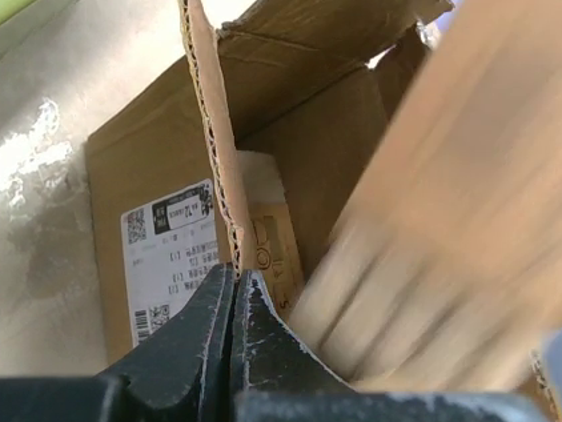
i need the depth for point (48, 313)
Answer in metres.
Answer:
Roughly 0.270 m.
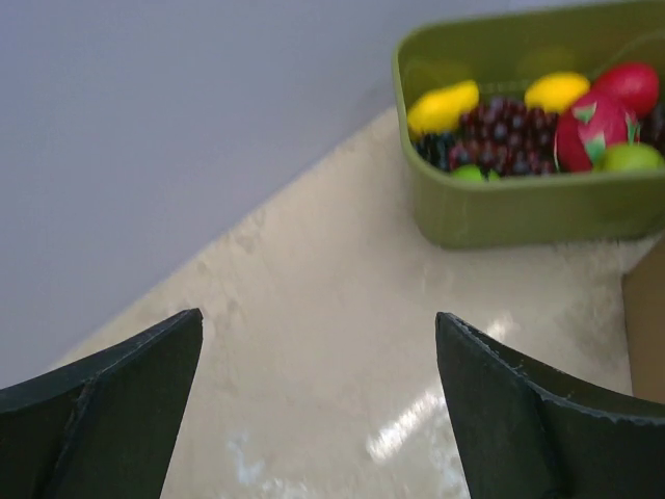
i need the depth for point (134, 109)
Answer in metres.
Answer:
Roughly 0.406 m.
